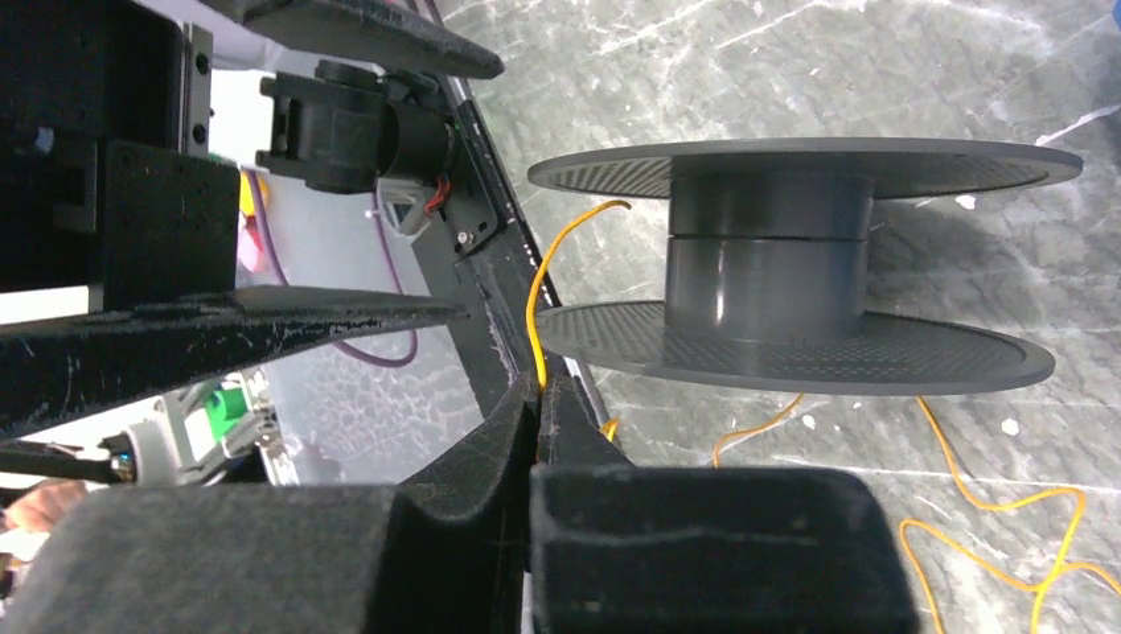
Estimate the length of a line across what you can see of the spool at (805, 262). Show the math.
Physical size ≈ 6.6 cm
Edge pixels: (805, 139), (805, 391)
Size in pixels = 391 − 139 = 252 px
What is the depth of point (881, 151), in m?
0.144
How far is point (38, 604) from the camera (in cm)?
3.0
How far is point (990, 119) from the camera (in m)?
0.270
